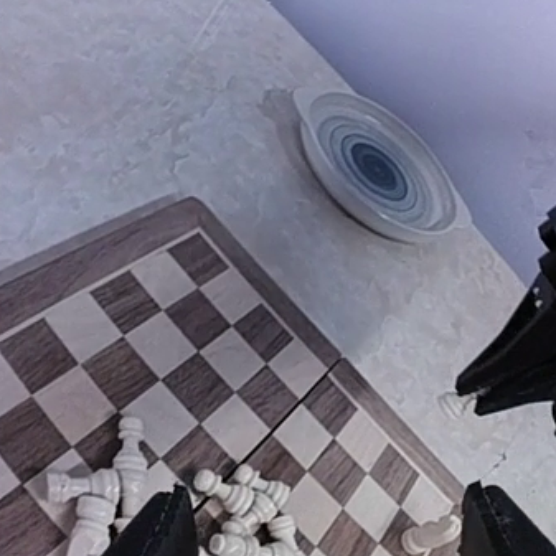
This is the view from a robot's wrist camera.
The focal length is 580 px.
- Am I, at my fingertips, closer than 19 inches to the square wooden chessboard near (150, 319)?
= Yes
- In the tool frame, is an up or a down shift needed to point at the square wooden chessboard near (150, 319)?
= down
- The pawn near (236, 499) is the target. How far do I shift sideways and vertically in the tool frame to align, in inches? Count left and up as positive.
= [1.6, -5.3]
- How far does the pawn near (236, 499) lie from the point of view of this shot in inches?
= 9.8
